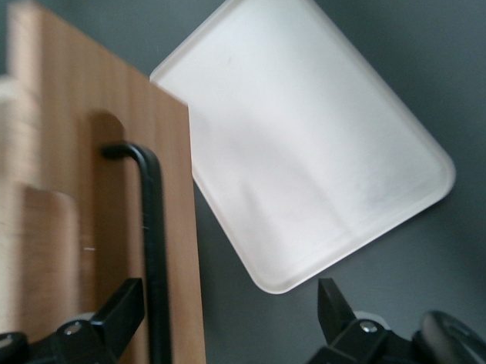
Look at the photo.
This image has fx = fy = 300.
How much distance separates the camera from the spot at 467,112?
About 328 mm.

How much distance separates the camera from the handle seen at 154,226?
About 155 mm.

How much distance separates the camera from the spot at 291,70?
About 404 mm.

